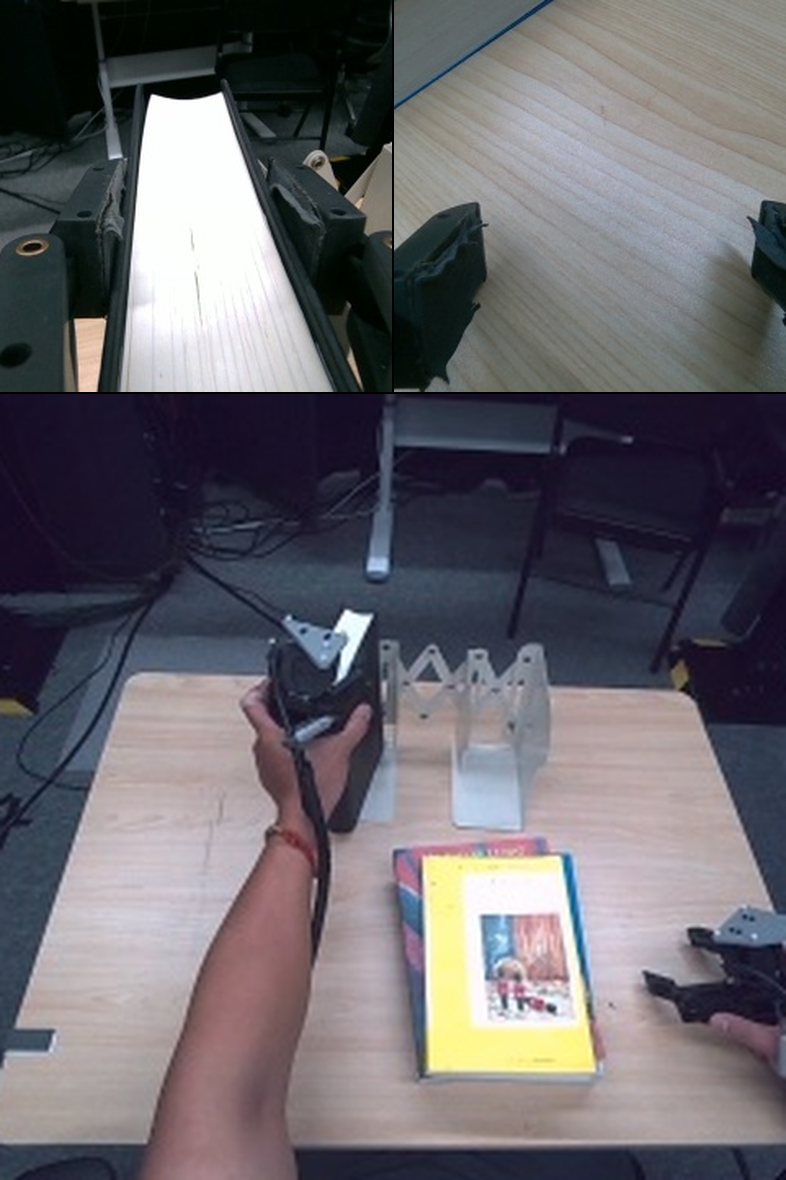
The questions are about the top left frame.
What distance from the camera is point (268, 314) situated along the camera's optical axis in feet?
0.239

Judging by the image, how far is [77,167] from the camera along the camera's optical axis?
1.613 meters

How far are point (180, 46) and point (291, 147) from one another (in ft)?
2.548

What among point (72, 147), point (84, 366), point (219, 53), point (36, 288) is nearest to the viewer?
point (36, 288)

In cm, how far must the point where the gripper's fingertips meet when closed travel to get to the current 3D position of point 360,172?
157.4

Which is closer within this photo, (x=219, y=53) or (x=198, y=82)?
(x=219, y=53)

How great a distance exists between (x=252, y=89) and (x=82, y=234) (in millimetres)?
1329

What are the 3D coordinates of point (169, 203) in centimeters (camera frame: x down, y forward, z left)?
(0.2, 9.7, 0.8)

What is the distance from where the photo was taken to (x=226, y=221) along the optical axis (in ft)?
0.300

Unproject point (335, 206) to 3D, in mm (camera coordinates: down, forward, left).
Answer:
(2, 77, -29)

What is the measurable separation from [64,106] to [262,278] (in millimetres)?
1591

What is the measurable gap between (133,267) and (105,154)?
5.545 ft

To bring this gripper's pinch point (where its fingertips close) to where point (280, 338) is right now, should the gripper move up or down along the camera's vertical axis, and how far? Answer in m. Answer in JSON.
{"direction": "down", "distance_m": 0.021}

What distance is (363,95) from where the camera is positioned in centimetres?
188.4

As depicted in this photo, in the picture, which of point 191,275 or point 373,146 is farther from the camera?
point 373,146

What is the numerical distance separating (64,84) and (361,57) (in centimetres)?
135.0

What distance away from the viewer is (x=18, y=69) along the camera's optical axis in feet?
4.677

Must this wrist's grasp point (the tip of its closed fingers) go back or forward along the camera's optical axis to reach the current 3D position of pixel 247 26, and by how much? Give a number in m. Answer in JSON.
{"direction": "forward", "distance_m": 1.081}

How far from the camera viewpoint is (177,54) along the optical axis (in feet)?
5.817

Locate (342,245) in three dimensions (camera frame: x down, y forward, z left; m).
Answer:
(0.010, 0.075, -0.030)

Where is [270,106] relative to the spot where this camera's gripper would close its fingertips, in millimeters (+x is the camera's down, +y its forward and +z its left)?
(-501, 1883, -406)

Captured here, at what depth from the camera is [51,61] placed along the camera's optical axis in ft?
4.413

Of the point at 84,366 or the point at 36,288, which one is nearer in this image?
the point at 36,288

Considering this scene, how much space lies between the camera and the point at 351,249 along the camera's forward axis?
75mm

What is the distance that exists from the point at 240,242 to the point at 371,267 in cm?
2.9

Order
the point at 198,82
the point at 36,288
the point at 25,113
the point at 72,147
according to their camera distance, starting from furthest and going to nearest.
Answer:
the point at 198,82, the point at 72,147, the point at 25,113, the point at 36,288

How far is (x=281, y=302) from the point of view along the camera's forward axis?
7.5 cm
